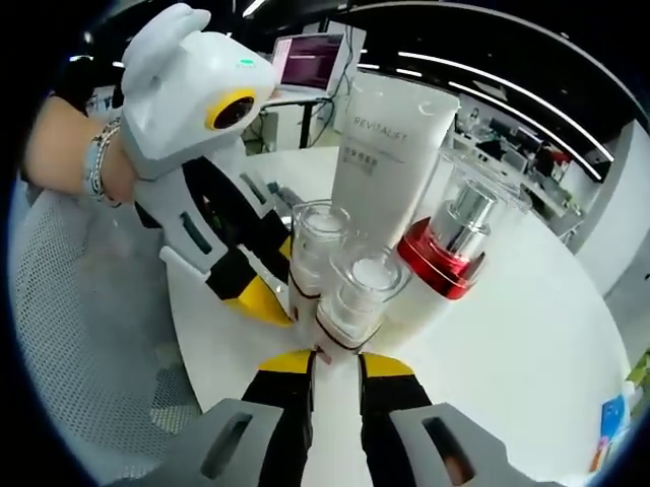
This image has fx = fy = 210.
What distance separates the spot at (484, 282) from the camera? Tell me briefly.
Seen from the camera, the spot at (484, 282) lies at a depth of 10.5 inches.
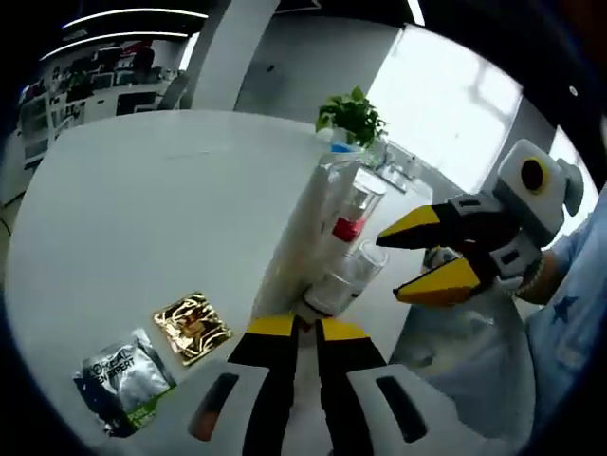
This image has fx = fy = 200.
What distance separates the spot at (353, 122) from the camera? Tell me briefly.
Seen from the camera, the spot at (353, 122) lies at a depth of 36.8 inches.
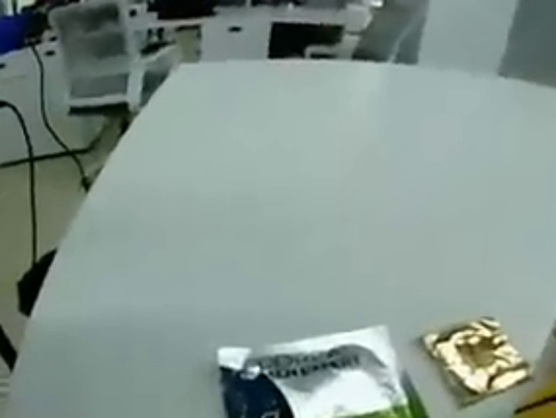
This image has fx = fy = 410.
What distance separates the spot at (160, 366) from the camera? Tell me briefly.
Seen from the camera, the spot at (160, 366) lies at a depth of 10.2 inches.
